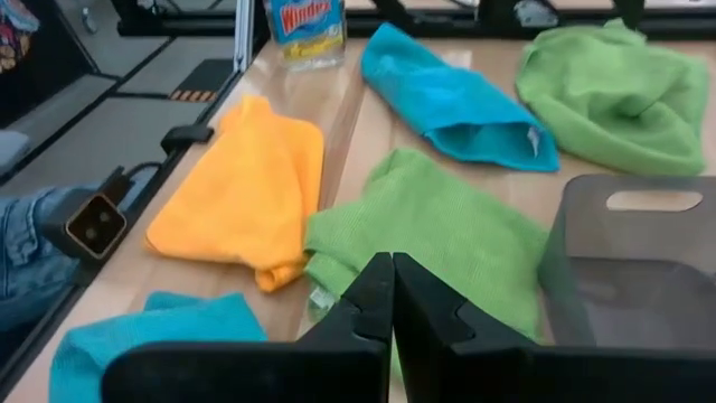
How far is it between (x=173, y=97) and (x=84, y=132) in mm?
471

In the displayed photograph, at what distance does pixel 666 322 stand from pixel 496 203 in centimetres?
13.9

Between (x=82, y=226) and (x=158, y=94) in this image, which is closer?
(x=82, y=226)

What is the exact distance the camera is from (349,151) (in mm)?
388

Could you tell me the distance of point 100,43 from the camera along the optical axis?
263.0 cm

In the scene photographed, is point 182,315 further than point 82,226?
No

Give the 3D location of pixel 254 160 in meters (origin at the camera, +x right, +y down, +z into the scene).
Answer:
(-0.085, -0.034, 0.295)

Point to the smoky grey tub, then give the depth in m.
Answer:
(632, 263), 0.276 m

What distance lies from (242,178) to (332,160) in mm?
114

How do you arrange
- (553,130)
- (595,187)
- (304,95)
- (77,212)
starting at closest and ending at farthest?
(595,187), (77,212), (553,130), (304,95)

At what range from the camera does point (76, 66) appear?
7.454ft

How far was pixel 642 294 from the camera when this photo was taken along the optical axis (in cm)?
26.0

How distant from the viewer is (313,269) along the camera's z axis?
0.241 meters

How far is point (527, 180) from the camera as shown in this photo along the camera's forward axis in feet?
1.127

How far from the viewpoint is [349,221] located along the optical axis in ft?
0.868

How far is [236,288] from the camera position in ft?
0.941

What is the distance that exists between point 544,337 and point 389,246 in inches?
4.79

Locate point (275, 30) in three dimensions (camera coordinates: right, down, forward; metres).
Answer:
(-0.108, -0.221, 0.465)
